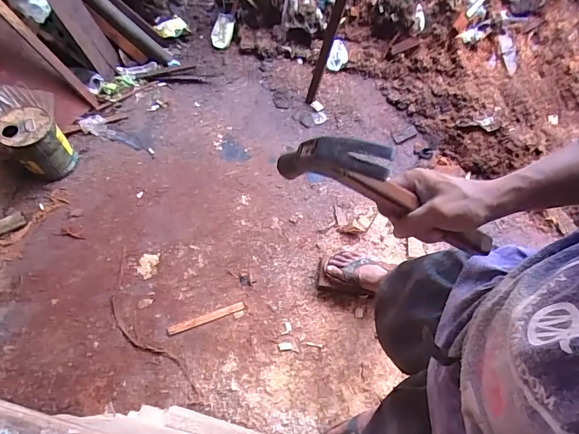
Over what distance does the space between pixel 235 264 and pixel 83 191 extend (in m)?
0.639

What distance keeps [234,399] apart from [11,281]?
0.833m

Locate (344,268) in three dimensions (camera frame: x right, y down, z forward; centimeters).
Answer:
(18.0, 16.8, 125.9)

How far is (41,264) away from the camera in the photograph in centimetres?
133.6

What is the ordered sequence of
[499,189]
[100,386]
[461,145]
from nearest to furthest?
[499,189], [100,386], [461,145]

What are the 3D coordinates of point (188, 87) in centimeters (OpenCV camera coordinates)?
(-45.7, -58.8, 177.3)

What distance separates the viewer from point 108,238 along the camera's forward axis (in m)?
1.375

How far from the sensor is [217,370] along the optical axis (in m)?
1.206

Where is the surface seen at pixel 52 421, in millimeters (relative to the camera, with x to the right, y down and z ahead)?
(-256, 221, 427)

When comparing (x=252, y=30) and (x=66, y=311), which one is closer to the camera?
(x=66, y=311)

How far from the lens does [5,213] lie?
1397mm

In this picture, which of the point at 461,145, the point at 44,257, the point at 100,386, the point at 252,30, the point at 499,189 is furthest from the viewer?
the point at 252,30

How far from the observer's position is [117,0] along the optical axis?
1723 mm

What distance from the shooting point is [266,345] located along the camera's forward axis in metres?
1.243

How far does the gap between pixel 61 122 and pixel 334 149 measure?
162.0 centimetres

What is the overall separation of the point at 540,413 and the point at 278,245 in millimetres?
1157

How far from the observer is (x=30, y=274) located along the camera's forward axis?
1320 millimetres

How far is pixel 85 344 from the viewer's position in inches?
48.31

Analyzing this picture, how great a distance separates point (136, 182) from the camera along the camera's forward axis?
4.793 ft

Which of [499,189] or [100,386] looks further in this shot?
[100,386]

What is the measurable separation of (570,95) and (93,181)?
1.858 m

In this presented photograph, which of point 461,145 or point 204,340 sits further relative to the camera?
point 461,145

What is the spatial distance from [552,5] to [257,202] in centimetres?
147.9
